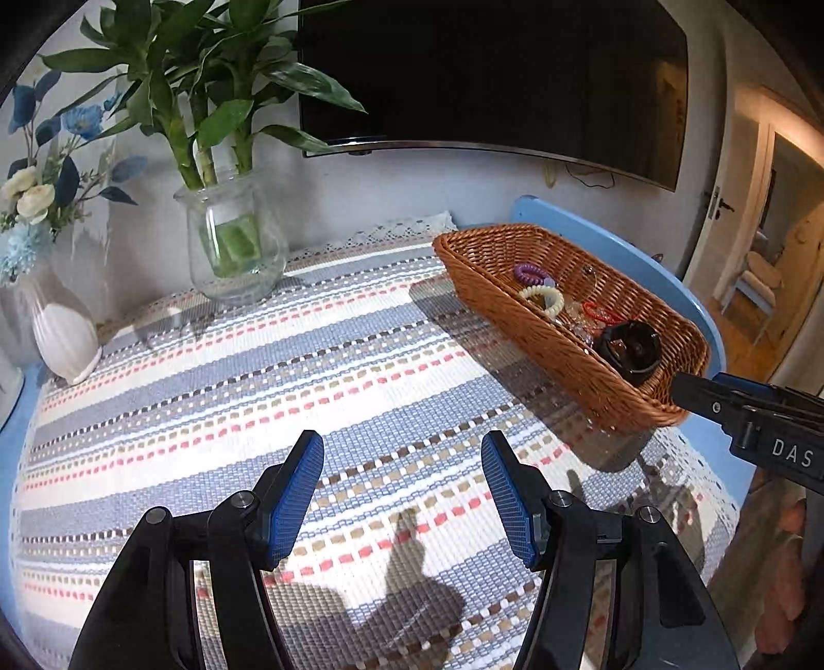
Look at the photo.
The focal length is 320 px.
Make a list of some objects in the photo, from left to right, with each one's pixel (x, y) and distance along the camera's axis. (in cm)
- glass vase: [238, 249]; 30.9 cm
- striped woven tablecloth: [401, 556]; 16.4 cm
- brown wicker basket: [480, 262]; 35.9 cm
- purple coil hair tie: [527, 274]; 38.0 cm
- cream coil hair tie: [554, 302]; 29.1 cm
- blue chair: [614, 251]; 35.1 cm

